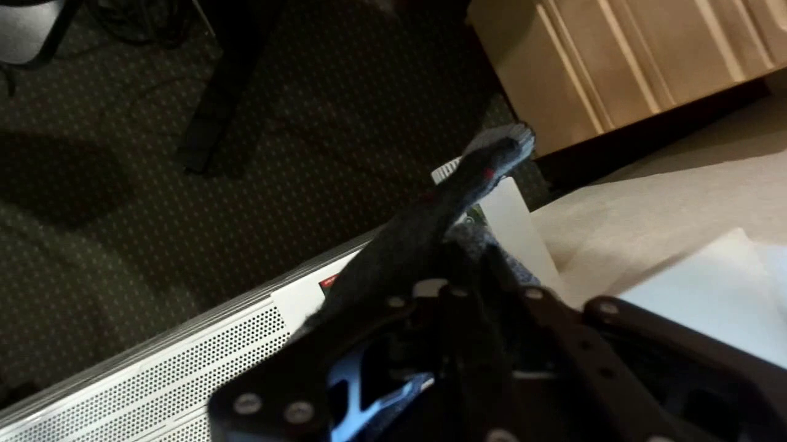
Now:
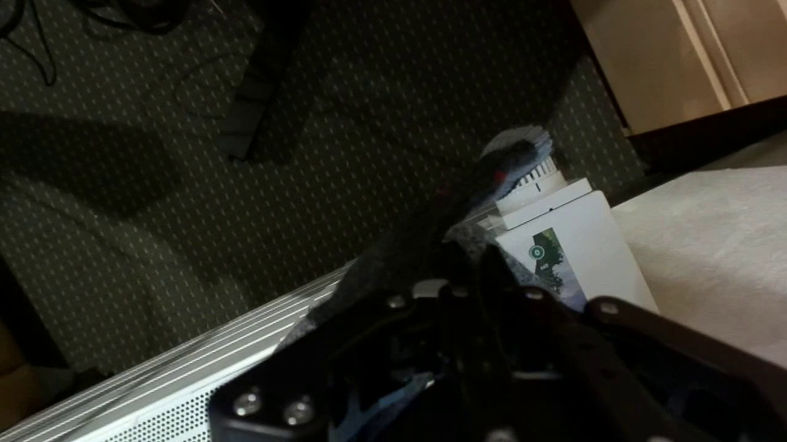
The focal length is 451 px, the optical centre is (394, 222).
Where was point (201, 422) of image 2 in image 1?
on the gripper
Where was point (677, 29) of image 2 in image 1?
[563, 73]
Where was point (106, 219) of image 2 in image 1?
[51, 230]
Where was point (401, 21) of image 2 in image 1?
[346, 56]
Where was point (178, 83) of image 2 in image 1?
[134, 102]
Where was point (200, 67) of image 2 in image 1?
[157, 88]
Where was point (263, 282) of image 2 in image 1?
[215, 289]
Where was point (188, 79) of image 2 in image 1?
[144, 99]
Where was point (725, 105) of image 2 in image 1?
[599, 130]
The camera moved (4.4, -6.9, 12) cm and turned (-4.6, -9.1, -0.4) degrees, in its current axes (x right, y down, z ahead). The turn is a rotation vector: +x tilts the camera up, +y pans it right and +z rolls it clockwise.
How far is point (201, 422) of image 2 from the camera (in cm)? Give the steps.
In image 1: it moves with the camera, so can't triangulate
Estimated depth ≈ 7.6 cm
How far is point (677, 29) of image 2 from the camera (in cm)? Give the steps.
In image 1: (563, 73)
Lens distortion: small
Corrected for the turn = (563, 73) rotated by (4.6, 9.1, 0.4) degrees = (659, 19)
Shift in x = 659 − 677 = -18 px
Pixels from centre = 659 − 394 = 265 px
Depth = (focal length × move right − pixels from centre × move ahead) ÷ shift = (451 × 4.4 − 265 × 12) ÷ (-18) = (1984.4 − 3180) ÷ (-18) = -1195.6 ÷ (-18) = 66.4 cm
